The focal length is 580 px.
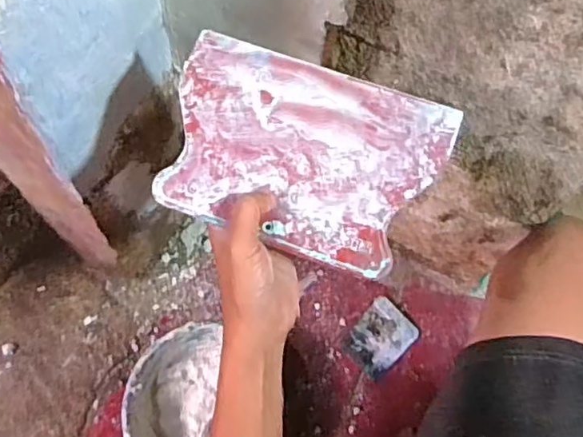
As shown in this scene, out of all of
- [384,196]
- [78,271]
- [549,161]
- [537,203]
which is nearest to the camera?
[384,196]

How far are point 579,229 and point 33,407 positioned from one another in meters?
0.719

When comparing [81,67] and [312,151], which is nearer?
[312,151]

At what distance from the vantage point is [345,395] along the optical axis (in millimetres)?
838

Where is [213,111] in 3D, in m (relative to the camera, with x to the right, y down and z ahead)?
(-0.059, -0.083, 0.432)

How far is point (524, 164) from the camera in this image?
1.966ft

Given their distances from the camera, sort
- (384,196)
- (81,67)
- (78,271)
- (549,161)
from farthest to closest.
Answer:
(78,271) > (549,161) > (81,67) > (384,196)

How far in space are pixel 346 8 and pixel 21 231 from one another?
701mm

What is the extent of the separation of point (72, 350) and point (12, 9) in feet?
1.846

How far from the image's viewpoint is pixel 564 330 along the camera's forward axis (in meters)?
0.600

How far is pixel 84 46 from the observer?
0.466 m

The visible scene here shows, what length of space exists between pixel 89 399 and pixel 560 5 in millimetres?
728

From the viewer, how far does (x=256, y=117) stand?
16.94 inches

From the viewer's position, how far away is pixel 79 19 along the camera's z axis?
0.441 meters

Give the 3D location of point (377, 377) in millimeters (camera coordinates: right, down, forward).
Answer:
(123, 224, 851)

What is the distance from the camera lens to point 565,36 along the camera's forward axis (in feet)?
1.459

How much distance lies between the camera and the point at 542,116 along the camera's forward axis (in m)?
0.529

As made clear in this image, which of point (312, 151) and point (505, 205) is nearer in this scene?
point (312, 151)

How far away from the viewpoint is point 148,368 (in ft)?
2.541

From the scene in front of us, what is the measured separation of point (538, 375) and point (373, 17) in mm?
387

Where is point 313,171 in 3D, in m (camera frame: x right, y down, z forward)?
(0.017, -0.036, 0.422)

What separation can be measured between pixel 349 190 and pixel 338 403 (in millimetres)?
500

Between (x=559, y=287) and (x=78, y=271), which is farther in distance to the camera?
(x=78, y=271)
